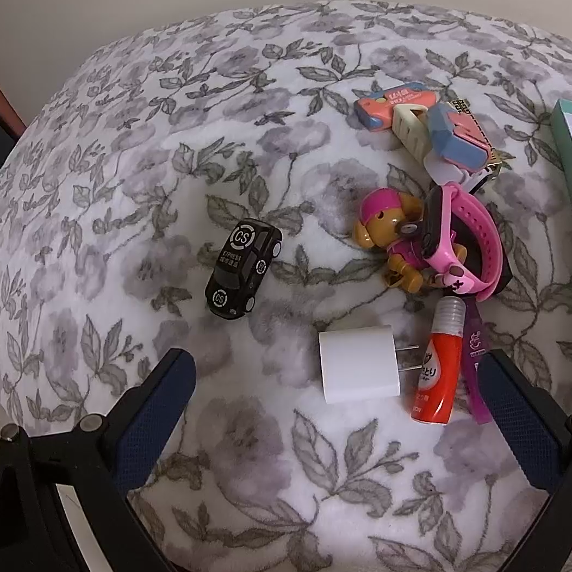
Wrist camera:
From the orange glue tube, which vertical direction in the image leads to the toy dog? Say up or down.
up

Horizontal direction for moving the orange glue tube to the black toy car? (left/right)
left

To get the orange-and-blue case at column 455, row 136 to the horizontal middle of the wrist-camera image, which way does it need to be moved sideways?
left

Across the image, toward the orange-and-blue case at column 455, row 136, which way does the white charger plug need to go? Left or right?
right

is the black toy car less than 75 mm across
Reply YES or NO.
YES

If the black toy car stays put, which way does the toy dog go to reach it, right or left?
left

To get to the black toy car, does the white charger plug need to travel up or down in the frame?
up

